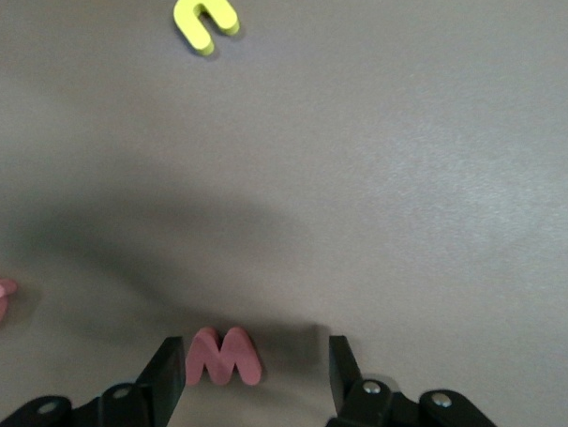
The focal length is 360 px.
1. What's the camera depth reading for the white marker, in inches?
No white marker in this image
2. Locate the red m-shaped letter and estimate the distance from the camera (inches).
(222, 357), 6 inches
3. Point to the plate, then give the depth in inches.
Not found
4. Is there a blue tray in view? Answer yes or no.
No
